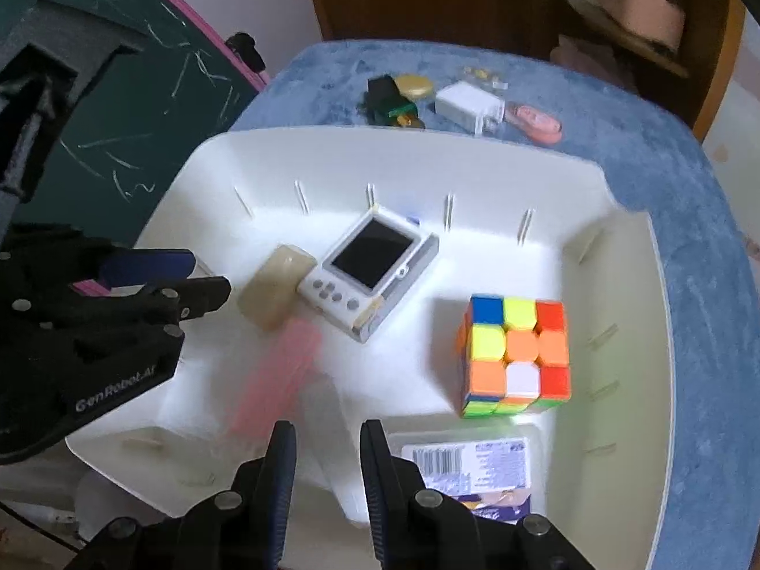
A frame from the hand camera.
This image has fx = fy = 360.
Order the beige block @ (274, 283) and the colour cube @ (516, 356) by distance to the camera: which is closest?
colour cube
Looking at this picture, how long is the beige block @ (274, 283)? Measure in centimeters. Number only.
5.8
How distant is the colour cube @ (516, 356) from the beige block @ (274, 283)? Measure in centimeters. Number only.
15.0
How much jaw opening does the beige block @ (274, 283) require? Measure in centimeters. Number only.
3.3
